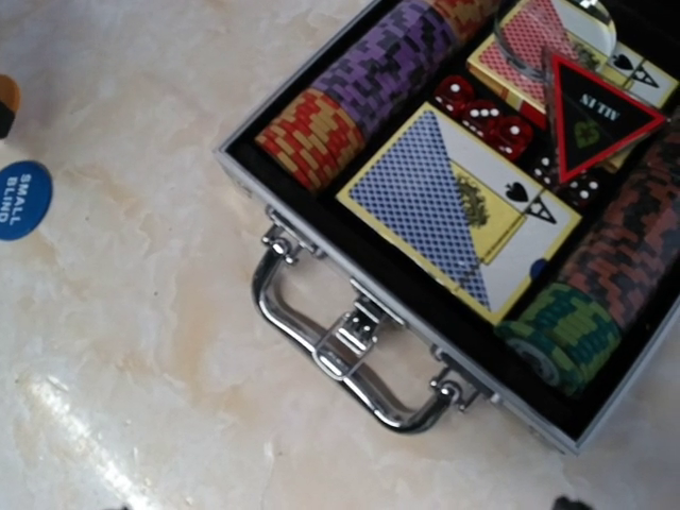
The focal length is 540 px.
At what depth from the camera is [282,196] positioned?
0.23 metres

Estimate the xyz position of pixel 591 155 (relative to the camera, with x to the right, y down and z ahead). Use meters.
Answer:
(0.113, -0.044, 0.224)

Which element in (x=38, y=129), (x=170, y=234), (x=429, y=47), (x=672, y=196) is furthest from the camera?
(x=38, y=129)

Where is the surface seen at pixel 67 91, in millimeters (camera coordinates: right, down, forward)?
(-164, -100, 305)

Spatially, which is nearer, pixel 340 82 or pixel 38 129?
pixel 340 82

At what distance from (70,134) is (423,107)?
0.664ft

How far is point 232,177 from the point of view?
25.3 cm

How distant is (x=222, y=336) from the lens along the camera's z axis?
25.3cm

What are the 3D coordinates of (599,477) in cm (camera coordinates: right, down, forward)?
(11.9, 10.0, 21.8)

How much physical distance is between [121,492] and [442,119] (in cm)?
23.2

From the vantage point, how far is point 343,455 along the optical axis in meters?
0.23

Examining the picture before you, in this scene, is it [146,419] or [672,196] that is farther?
[146,419]

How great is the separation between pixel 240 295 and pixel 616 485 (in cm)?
19.5

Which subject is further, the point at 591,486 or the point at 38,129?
the point at 38,129

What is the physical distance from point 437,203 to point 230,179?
0.11m

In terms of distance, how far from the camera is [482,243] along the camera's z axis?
8.94 inches

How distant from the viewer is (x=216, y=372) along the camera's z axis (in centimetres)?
24.8

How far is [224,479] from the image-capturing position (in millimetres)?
234

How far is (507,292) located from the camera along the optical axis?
221 mm

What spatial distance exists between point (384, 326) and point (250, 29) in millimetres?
190

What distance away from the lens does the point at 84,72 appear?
30.8cm

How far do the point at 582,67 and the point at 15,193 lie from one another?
309 millimetres

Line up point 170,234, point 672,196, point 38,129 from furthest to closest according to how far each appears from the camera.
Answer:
point 38,129 > point 170,234 > point 672,196
